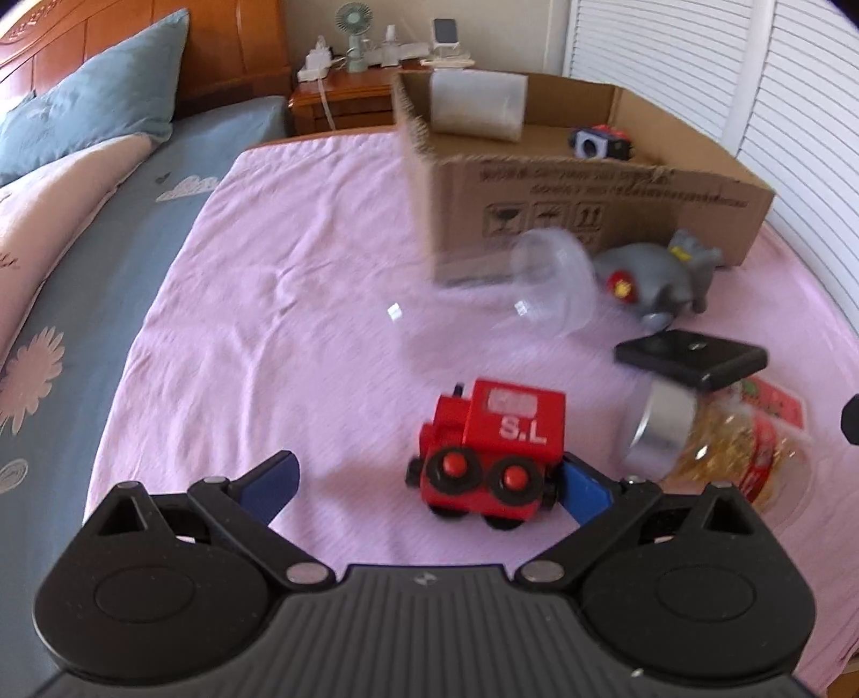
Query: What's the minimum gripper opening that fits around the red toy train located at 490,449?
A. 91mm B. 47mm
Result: B
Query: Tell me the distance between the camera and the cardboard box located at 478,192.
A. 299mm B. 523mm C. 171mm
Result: C
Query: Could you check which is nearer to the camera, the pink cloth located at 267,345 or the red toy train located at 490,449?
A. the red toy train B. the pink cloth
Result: A
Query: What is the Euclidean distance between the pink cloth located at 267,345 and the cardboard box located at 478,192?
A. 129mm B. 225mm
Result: A
